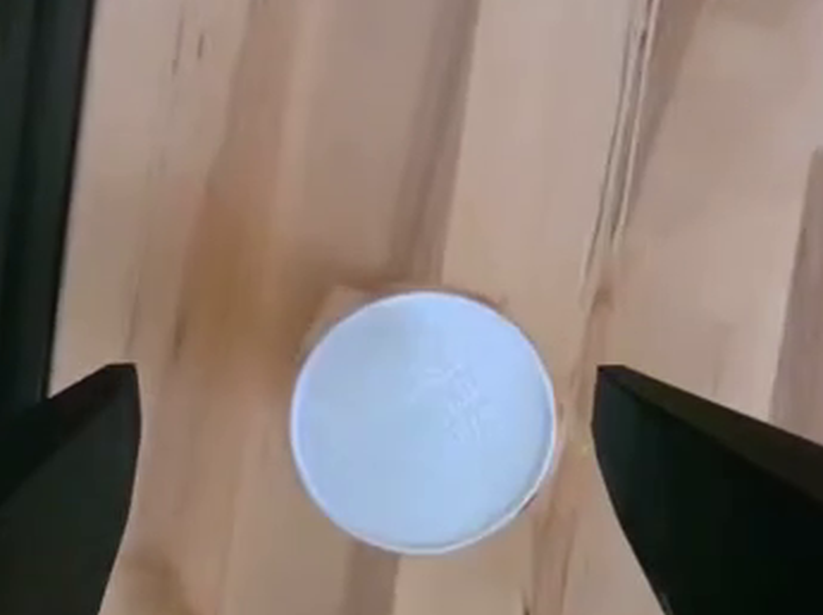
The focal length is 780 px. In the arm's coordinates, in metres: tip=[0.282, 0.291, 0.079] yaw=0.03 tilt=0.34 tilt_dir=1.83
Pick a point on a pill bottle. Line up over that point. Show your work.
Pill bottle: pixel (428, 423)
Where the gripper would land: (377, 368)
Offset right in the picture: about 0.009 m
Offset up in the picture: about -0.009 m
Picture right, in the arm's axes = (cos(yaw), sin(yaw)) = (cos(0.03), sin(0.03)) = (1.000, 0.030)
Picture up, in the arm's axes = (-sin(yaw), cos(yaw)) = (-0.030, 1.000)
Move = offset right * picture right + offset up * picture up = 0.009 * (1.000, 0.030) + (-0.009) * (-0.030, 1.000) = (0.009, -0.009) m
Goal = tip + move = (0.282, 0.291) + (0.009, -0.009) = (0.291, 0.282) m
Distance to move = sqrt(0.009^2 + (-0.009)^2) = 0.013 m
Lined up already (within 0.02 m)? 0.013 < 0.02, so yes
